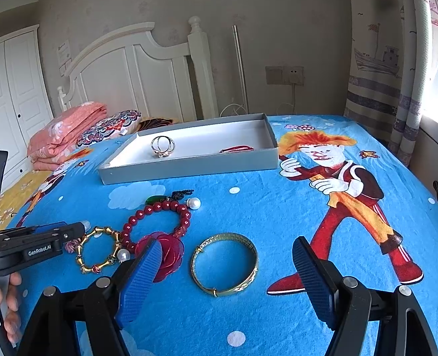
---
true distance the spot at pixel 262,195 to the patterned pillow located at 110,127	82.8 cm
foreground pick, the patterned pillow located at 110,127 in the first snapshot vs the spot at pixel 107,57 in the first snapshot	The patterned pillow located at 110,127 in the first snapshot
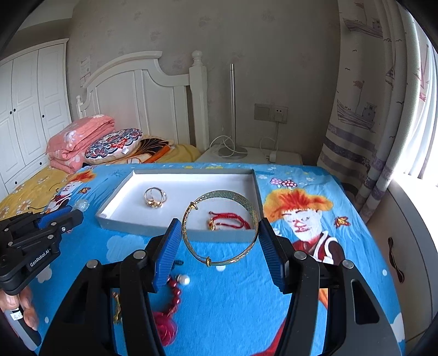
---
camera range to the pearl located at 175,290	16.7 cm
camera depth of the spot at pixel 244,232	22.1 cm
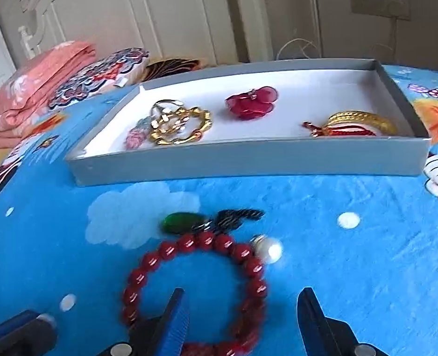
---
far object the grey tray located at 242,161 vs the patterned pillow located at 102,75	The patterned pillow
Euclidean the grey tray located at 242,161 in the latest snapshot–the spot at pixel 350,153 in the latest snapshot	7.1 cm
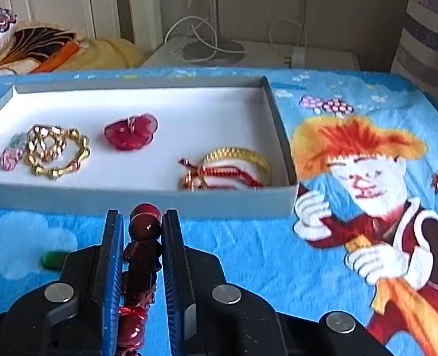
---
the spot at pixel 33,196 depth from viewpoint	25.2 cm
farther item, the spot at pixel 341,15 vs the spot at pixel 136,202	The spot at pixel 341,15
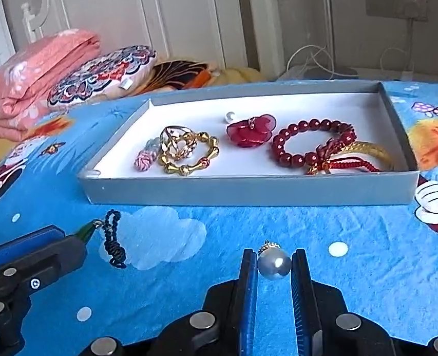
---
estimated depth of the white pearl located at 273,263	11.6 cm
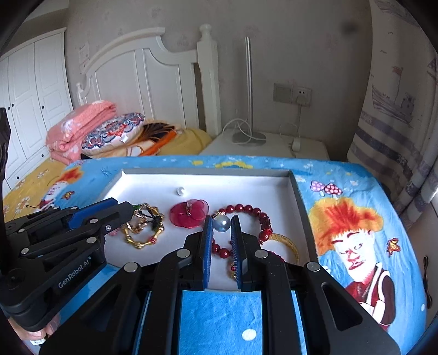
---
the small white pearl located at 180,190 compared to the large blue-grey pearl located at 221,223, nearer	The large blue-grey pearl
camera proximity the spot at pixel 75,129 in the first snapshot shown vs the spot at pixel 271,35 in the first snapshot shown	The spot at pixel 271,35 in the first snapshot shown
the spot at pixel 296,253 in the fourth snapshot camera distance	25.0 cm
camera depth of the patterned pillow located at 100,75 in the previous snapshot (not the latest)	80.6 cm
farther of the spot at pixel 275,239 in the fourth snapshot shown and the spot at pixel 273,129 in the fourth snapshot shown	The spot at pixel 273,129 in the fourth snapshot shown
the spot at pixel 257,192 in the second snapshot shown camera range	30.9 cm
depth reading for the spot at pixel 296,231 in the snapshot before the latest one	21.3 cm
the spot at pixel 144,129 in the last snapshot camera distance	79.5 cm
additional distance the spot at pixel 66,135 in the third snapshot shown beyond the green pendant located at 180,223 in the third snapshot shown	19.2 cm
